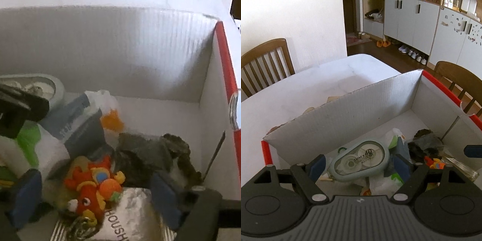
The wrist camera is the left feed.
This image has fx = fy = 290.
Give me the range from the camera to the orange plush keychain near (94, 183). Don't use digits.
Nineteen centimetres
What's the depth of the box near (85, 46) in this frame? Don't use digits.
Twenty-eight centimetres
Say how much deeper the correction tape near (36, 84) sits than the silvery packet near (131, 221). Don't use digits.
Seven centimetres
I want the one farther from the camera, pixel (235, 144) or pixel (60, 78).
Pixel (60, 78)
Please verify whether the lens is less than 10 centimetres from pixel (193, 121). Return a boolean.
False
Compared with pixel (149, 226), is pixel (215, 59) farther from the camera? Return a boolean.
True
Find the depth of pixel (86, 236). Don't use digits.
Seventeen centimetres
